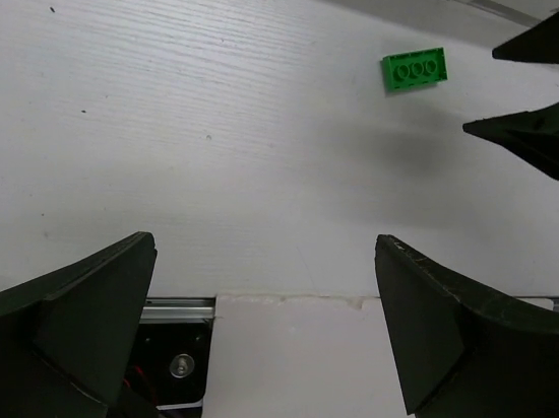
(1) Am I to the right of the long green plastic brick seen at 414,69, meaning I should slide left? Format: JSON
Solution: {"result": false}
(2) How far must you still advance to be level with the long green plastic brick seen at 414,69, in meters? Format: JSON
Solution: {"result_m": 0.25}
